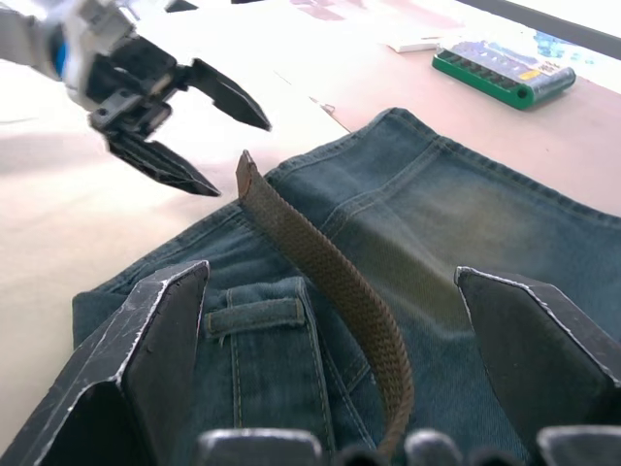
- If I'm looking through this camera, how far away is the spot at pixel (549,91)?
- About 0.462m.
- If I'm looking through this camera, how far away is the spot at pixel (588,336)?
- About 0.063m.
- If I'm looking through this camera, how far away is the spot at pixel (588,53)?
- About 0.673m.
- If I'm looking through this camera, how far away is the spot at pixel (206,333)?
- About 0.200m.
- If I'm looking through this camera, how far away is the spot at pixel (63,170)?
- About 0.314m.
- If I'm looking through this camera, how far away is the spot at pixel (96,79)?
- About 0.234m.
